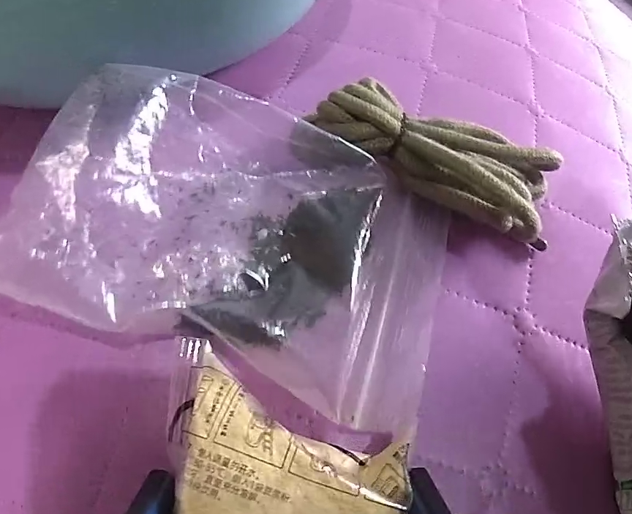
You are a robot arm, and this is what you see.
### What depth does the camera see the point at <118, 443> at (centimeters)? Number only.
11.7

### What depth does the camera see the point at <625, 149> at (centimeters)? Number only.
20.8

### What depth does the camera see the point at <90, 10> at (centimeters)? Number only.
11.4

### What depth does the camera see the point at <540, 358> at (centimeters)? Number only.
14.6

